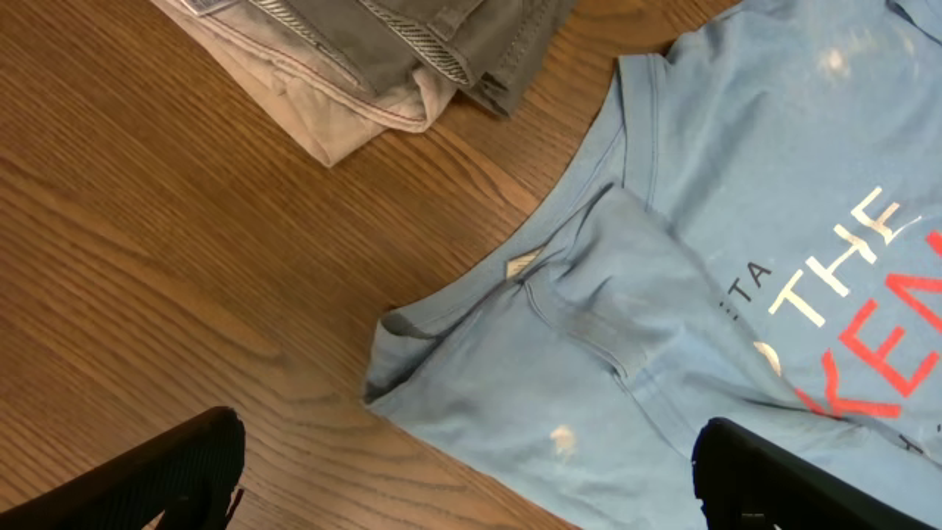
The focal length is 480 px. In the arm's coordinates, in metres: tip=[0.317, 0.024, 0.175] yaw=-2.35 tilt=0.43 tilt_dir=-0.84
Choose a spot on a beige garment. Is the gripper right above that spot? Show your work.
Beige garment: pixel (289, 75)
Where the gripper would land: (462, 315)
Error right in the picture ≈ -0.092 m
Error up in the picture ≈ 0.127 m
Picture right, in the arm's axes = (cos(yaw), sin(yaw)) = (cos(-2.35), sin(-2.35)) = (-0.703, -0.711)
Picture up, in the arm's axes = (-sin(yaw), cos(yaw)) = (0.711, -0.703)
Move = error right × picture right + error up × picture up = -0.092 × (-0.703, -0.711) + 0.127 × (0.711, -0.703) = (0.155, -0.024) m
Goal = tip + move = (0.317, 0.024) + (0.155, -0.024) = (0.472, 0.000) m
Length of the move = √(0.155² + (-0.024)²) = 0.157 m
Lined up (within 0.02 m)? 0.157 ≥ 0.02, so no
